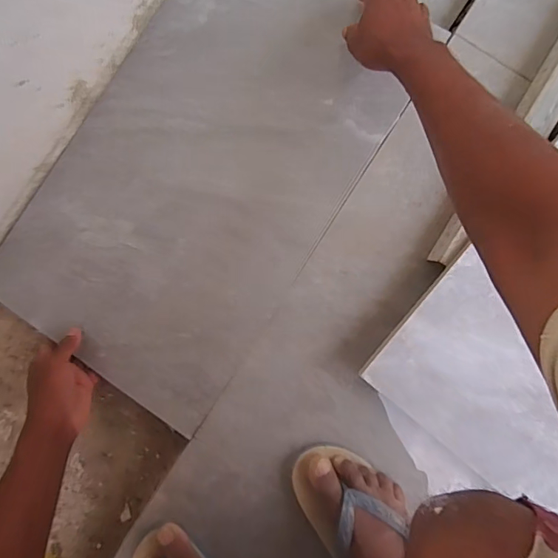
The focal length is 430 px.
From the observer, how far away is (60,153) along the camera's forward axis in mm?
530

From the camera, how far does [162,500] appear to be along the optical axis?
0.555m

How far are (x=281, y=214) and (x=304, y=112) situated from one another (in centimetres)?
13.4

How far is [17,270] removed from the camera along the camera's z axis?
1.766 ft

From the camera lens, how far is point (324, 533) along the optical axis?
547mm

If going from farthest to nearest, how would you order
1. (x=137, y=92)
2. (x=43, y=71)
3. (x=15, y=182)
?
(x=137, y=92), (x=15, y=182), (x=43, y=71)

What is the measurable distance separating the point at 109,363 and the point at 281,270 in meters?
0.245

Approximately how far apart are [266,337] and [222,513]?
8.80 inches

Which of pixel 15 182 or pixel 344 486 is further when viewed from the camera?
pixel 344 486

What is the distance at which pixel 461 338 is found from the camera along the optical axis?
522 mm

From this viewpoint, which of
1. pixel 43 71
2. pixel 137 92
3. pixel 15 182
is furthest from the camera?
pixel 137 92

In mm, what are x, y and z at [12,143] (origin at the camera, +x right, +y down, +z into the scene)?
(-284, -145, 424)

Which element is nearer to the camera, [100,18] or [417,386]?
[100,18]

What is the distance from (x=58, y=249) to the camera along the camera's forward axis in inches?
21.12

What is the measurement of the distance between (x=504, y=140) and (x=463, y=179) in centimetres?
4.2

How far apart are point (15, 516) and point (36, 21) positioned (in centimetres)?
44.3

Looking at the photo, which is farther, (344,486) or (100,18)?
(344,486)

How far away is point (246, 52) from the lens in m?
0.530

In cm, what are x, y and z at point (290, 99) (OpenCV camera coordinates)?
(1.4, -22.9, 53.1)

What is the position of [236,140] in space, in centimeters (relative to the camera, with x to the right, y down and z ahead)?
(-5.4, -17.4, 52.1)

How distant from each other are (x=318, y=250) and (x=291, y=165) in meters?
0.111

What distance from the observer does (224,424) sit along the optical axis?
54.8 cm

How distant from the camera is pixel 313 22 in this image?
21.12 inches
